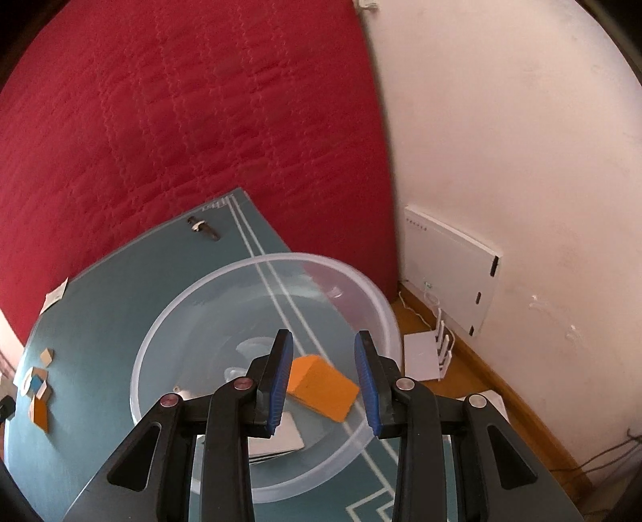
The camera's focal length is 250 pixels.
| the spot at pixel (x=307, y=99) camera depth | 57.6 cm |
| shallower of the spot at pixel (x=202, y=299) and the spot at pixel (x=384, y=266) | the spot at pixel (x=202, y=299) |
| camera range to the spot at pixel (x=181, y=345) | 21.3 cm |
| distant one of the spot at pixel (x=405, y=270), the spot at pixel (x=179, y=358) | the spot at pixel (x=405, y=270) |
| the spot at pixel (x=417, y=365) depth estimate | 84.8 cm |
